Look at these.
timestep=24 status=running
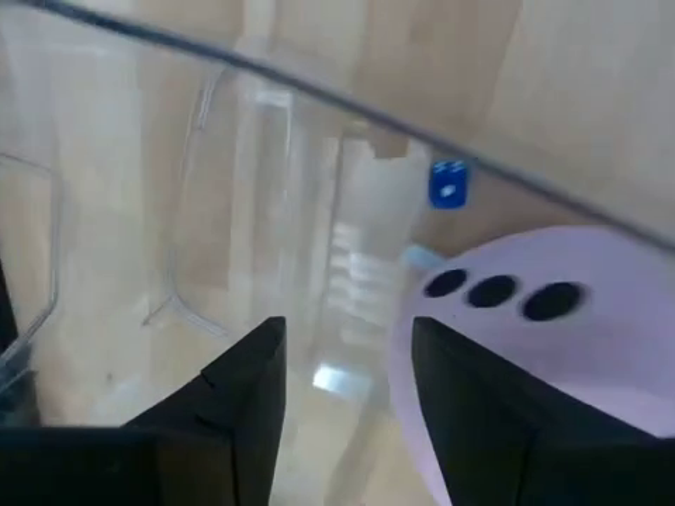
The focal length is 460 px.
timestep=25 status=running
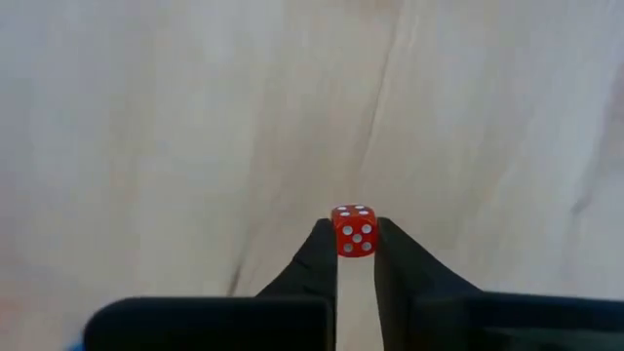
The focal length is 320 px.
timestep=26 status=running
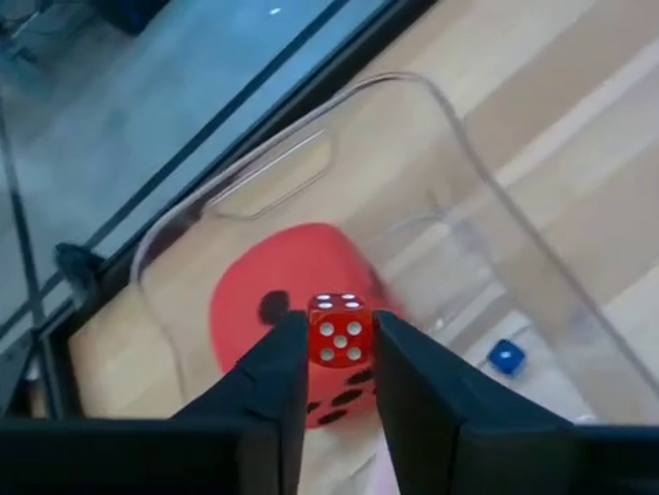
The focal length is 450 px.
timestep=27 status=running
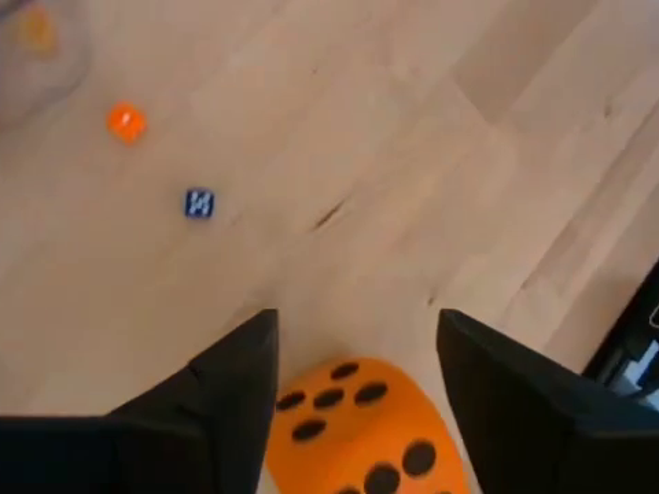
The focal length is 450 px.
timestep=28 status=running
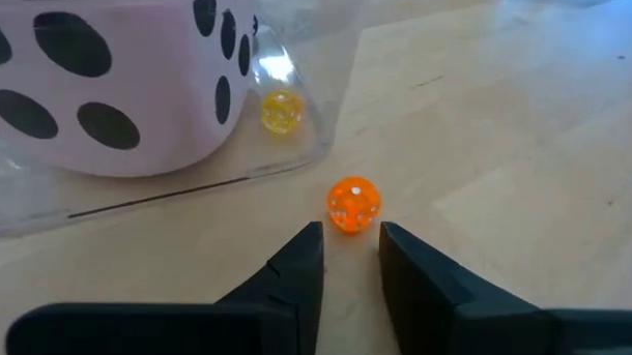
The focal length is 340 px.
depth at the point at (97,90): 95mm
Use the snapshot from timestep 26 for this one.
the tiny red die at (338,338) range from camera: 102mm
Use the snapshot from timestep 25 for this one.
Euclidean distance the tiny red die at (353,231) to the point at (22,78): 155mm
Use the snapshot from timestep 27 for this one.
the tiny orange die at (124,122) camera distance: 222mm
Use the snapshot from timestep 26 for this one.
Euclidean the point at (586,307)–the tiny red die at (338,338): 183mm
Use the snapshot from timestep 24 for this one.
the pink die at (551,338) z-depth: 125mm
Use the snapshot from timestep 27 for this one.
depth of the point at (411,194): 299mm
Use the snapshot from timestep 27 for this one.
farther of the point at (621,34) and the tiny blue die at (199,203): the point at (621,34)
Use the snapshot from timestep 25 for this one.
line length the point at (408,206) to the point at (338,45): 79mm
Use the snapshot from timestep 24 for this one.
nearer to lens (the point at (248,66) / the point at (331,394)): the point at (248,66)
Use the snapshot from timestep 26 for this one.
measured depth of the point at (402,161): 312mm
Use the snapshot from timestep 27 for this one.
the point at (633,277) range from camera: 392mm
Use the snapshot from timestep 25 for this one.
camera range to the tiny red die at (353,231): 96mm
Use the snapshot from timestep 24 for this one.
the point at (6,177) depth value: 223mm
